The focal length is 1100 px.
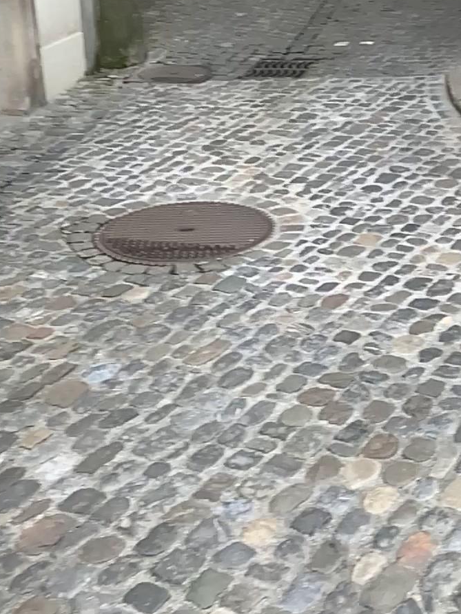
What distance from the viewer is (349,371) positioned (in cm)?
316

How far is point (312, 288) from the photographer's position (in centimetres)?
373

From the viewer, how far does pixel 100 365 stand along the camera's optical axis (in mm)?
3299

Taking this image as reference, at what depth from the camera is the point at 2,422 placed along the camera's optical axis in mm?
3021

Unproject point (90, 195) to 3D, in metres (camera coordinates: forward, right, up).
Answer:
(4.78, -0.60, 0.48)

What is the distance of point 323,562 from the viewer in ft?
7.77

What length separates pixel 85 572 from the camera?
239 cm

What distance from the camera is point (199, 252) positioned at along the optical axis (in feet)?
13.5

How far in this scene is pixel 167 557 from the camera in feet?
7.92

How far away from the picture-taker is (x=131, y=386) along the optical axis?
10.4ft
